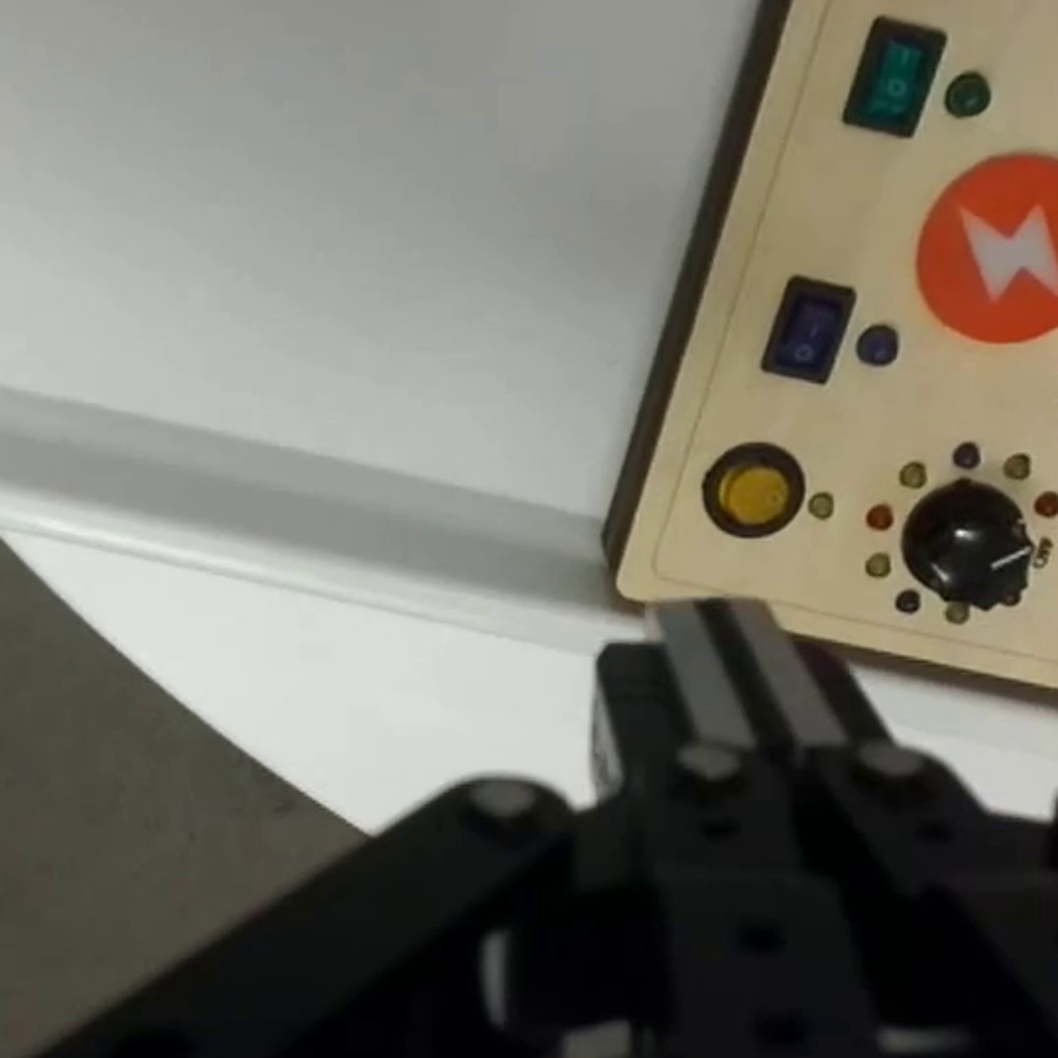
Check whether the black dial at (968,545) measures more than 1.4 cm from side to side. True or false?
true
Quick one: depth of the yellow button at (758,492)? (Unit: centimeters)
33.1 cm
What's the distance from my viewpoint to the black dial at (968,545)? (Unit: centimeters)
32.9 cm
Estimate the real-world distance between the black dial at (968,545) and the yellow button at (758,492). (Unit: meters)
0.049 m
